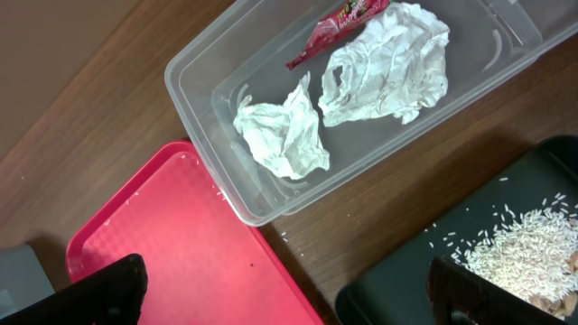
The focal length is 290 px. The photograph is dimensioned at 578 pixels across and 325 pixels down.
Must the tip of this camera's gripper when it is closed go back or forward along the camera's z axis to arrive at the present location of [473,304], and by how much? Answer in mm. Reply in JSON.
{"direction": "back", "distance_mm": 22}

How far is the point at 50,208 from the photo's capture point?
47.6 centimetres

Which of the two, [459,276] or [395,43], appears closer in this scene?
[459,276]

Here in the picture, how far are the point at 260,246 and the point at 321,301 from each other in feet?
0.316

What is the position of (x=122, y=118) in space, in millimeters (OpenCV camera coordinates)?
(-245, -64, 435)

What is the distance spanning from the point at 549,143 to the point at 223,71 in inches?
13.41

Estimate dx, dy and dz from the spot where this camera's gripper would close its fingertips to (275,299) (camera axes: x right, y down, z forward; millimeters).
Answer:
(-14, 132, 259)

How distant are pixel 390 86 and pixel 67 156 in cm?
49.4

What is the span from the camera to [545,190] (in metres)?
0.275

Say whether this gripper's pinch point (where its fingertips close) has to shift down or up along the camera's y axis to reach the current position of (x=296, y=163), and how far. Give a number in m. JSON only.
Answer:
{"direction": "up", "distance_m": 0.032}

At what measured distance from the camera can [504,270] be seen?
0.920ft

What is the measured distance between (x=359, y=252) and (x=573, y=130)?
23.4cm

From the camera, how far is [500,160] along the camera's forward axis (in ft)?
0.946

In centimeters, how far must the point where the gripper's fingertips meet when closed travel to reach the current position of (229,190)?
18.2

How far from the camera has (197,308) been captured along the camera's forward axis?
38.7cm

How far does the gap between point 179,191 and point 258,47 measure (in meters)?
0.216

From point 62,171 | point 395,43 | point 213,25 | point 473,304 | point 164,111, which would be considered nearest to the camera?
point 473,304

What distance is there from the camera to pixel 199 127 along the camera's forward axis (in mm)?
284

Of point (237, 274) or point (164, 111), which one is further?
point (164, 111)

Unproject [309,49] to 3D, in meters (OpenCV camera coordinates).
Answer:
(0.025, -0.124, 0.323)

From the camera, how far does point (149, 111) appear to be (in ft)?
1.377

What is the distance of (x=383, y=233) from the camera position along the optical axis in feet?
1.050

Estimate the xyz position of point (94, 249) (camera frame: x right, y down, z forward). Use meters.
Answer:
(-0.293, 0.135, 0.443)

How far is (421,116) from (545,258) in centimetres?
17.5

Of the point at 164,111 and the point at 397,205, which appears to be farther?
the point at 164,111

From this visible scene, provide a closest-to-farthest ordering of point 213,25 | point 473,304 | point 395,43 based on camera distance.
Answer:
point 473,304
point 213,25
point 395,43

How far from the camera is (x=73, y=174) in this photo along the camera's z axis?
0.462 meters
